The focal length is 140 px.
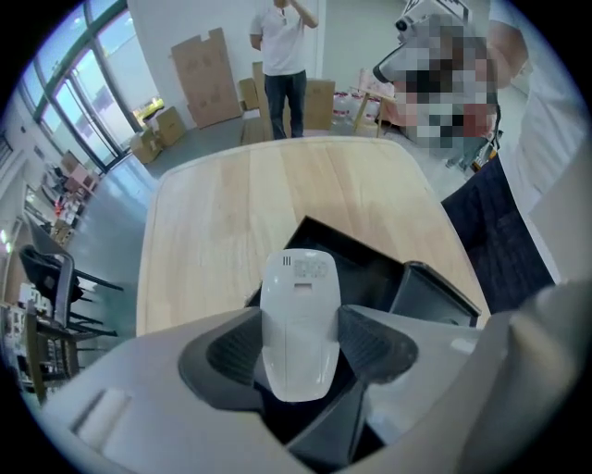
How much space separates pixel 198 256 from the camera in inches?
7.99

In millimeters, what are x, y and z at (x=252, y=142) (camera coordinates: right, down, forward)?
(-498, -1050, 1315)

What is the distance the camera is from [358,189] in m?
0.261

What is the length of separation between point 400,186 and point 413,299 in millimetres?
242

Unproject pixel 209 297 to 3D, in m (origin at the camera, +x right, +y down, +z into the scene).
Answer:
(-0.131, 0.088, 0.177)

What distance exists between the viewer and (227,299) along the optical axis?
177 mm

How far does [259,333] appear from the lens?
3.92 inches

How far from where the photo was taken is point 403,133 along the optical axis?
1534 mm

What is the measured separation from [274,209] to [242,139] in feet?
5.372

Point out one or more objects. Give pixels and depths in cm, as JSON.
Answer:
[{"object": "smooth white plastic remote control", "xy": [299, 297], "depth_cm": 10.7}]

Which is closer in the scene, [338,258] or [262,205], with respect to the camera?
[338,258]

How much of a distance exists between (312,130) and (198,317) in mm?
2184

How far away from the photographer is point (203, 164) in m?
0.306

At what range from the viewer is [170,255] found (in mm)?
203

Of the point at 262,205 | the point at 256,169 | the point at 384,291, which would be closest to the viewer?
the point at 384,291

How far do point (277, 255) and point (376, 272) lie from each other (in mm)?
149

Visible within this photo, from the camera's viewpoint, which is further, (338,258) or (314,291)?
(338,258)

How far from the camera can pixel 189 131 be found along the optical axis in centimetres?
149.7
